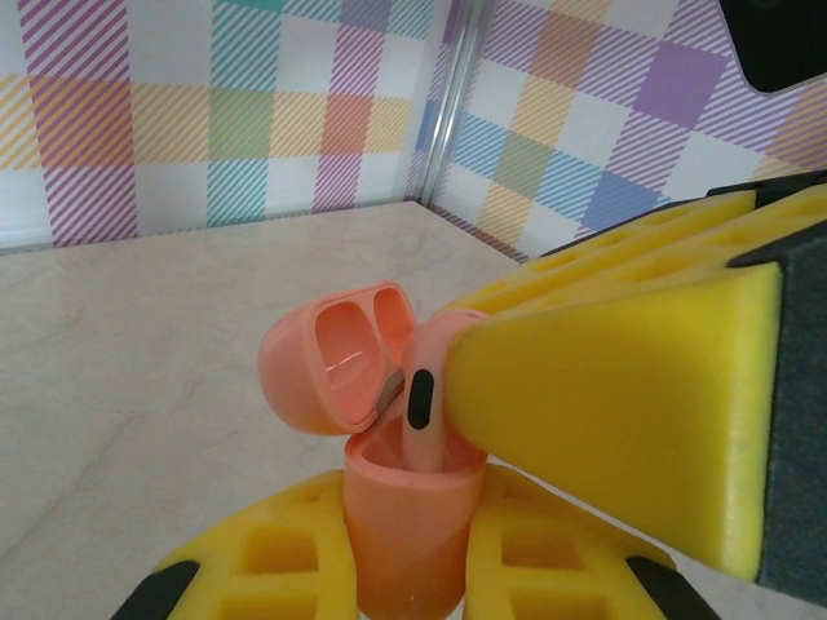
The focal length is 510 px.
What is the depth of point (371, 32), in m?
0.703
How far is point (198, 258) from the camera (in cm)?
57.7
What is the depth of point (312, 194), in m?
0.772
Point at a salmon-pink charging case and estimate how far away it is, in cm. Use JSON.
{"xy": [323, 394], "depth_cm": 6.8}
